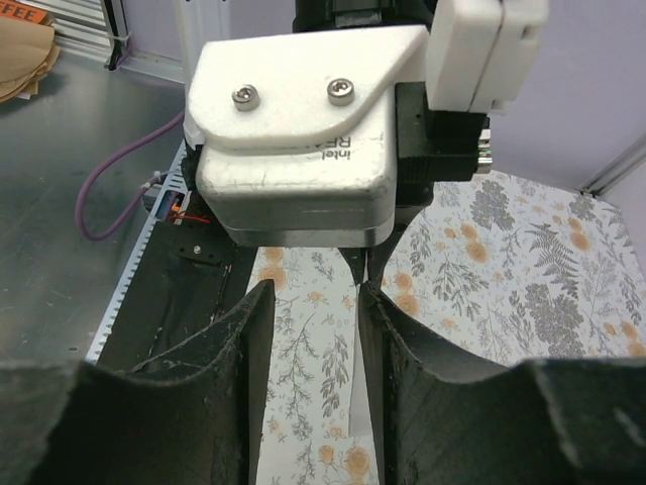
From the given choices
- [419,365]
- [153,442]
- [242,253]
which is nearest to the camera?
[153,442]

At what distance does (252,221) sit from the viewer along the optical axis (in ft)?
0.290

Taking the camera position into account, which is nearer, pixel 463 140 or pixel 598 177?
pixel 463 140

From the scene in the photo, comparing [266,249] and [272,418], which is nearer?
[272,418]

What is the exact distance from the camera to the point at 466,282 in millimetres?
635

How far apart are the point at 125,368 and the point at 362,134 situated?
471 millimetres

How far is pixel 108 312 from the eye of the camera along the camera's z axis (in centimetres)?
48.2

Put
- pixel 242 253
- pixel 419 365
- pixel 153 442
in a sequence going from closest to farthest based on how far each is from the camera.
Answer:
pixel 153 442, pixel 419 365, pixel 242 253

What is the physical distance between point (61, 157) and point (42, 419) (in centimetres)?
67.5

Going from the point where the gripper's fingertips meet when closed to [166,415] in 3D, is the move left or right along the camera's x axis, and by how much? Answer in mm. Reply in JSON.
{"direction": "left", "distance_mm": 17}

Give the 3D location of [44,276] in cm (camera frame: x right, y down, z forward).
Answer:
(-34.4, 4.0, 48.7)

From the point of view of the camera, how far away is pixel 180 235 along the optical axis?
21.68 inches

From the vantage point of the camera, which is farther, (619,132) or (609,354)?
(619,132)

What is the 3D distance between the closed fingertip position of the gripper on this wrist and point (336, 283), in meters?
0.433

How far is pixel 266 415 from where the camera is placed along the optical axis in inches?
18.31

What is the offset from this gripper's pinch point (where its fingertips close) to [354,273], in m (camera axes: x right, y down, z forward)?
(0.020, -0.002, 0.063)

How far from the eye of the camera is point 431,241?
66.2 cm

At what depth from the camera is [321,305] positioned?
55.6 cm

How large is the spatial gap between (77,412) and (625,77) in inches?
35.26

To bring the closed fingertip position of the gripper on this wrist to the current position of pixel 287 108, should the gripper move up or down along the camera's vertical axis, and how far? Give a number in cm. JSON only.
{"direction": "up", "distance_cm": 4.5}

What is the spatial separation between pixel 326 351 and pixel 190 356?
459 millimetres

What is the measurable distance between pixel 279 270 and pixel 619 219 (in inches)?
28.43

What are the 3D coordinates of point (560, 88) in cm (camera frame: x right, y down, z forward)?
(43.2, -28.1, 70.7)

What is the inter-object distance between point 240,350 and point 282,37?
71 millimetres

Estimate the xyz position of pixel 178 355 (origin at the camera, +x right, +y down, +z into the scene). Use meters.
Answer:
(-0.030, 0.023, 0.082)

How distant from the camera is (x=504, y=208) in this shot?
0.746 m

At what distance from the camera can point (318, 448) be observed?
0.459m
